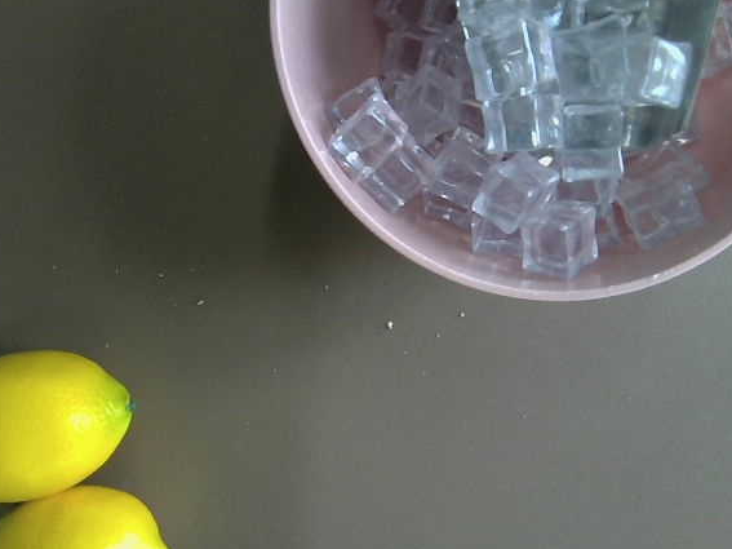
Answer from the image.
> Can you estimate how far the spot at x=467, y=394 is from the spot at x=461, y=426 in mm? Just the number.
17
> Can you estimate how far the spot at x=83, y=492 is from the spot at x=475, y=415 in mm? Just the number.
196
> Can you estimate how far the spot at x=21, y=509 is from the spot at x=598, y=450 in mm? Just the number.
284
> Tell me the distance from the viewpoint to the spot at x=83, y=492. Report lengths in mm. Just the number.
279
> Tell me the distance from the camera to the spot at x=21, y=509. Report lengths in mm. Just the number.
272
